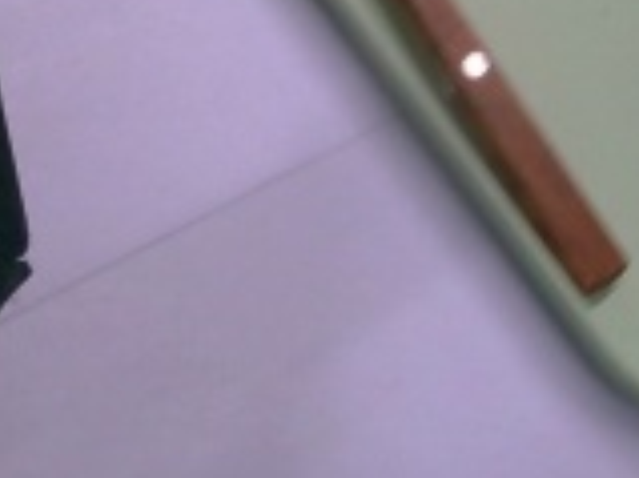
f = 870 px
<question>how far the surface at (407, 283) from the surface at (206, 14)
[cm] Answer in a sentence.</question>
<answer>In the real scene, the surface at (407, 283) and the surface at (206, 14) are separated by 8.4 cm, point to point.</answer>
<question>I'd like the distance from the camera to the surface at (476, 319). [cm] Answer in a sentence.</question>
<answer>The camera sees the surface at (476, 319) at a depth of 20.0 cm.</answer>
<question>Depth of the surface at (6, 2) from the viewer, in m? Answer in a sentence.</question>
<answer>The camera is separated from the surface at (6, 2) by 0.204 m.</answer>
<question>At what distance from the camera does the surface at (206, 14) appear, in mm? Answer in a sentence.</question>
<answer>Seen from the camera, the surface at (206, 14) lies at a depth of 217 mm.</answer>
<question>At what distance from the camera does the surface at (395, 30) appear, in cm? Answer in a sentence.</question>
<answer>The estimated depth of the surface at (395, 30) from the camera is 22.4 cm.</answer>
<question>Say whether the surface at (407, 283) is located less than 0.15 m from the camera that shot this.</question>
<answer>nope</answer>
